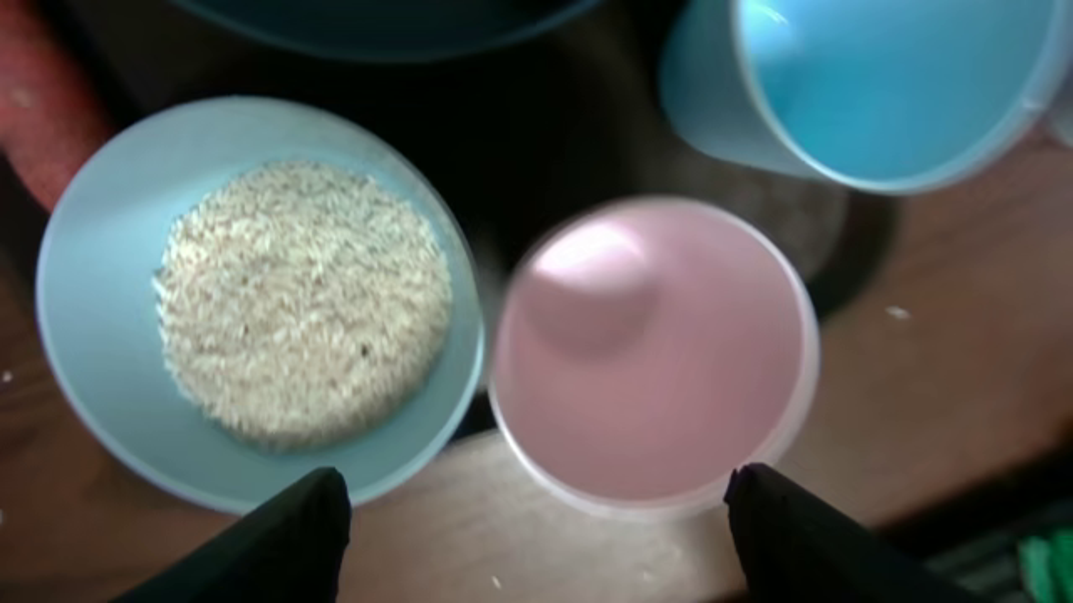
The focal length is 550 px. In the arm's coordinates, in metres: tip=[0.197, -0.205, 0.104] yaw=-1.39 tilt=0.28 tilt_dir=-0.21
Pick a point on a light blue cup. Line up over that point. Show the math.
Light blue cup: at (210, 139)
Going straight down, the gripper lands at: (521, 419)
Gap right in the image ≈ -0.082 m
Gap up in the image ≈ 0.066 m
Image right, in the arm's axes = (cos(yaw), sin(yaw)) = (cos(-1.39), sin(-1.39)) = (0.180, -0.984)
Image up, in the arm's axes = (-sin(yaw), cos(yaw)) = (0.984, 0.180)
Move = gap right · image right + gap up · image up = -0.082 · (0.180, -0.984) + 0.066 · (0.984, 0.180) = (0.050, 0.093) m
Target = tip + move = (0.197, -0.205) + (0.050, 0.093) = (0.247, -0.112) m
Distance to move = √(0.050² + 0.093²) = 0.106 m
Lined up already (within 0.02 m)? 0.106 ≥ 0.02, so no
